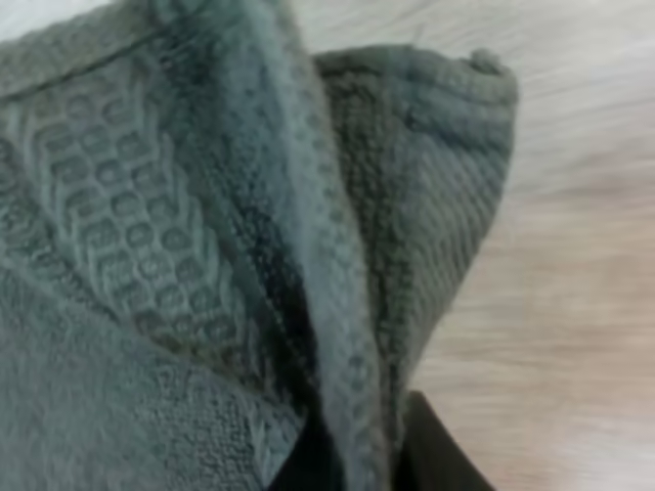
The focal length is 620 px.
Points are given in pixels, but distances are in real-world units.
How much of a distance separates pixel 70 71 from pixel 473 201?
93 mm

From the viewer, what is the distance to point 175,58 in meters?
0.137

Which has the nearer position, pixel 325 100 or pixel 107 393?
pixel 325 100

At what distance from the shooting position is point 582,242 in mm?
137

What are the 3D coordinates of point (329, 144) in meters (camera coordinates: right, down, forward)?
(-0.001, -0.022, 0.121)

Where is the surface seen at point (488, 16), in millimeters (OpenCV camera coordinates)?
(31, -49, 128)

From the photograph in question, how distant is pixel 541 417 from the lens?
149mm

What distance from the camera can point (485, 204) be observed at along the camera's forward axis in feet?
0.424

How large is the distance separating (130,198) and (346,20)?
0.061 meters

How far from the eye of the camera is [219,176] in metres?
0.139

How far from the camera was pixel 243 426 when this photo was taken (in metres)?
0.150

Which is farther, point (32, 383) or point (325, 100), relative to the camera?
point (32, 383)

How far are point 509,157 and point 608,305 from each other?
4.1 cm

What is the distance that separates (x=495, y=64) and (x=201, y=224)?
0.071 meters

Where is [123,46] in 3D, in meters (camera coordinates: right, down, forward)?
(-0.047, -0.046, 0.138)

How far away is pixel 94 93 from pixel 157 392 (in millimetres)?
72

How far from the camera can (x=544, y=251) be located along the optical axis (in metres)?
0.139

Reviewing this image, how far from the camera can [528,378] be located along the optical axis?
0.148 m

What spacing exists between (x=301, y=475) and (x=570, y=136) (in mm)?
95

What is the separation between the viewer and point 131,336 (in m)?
0.150
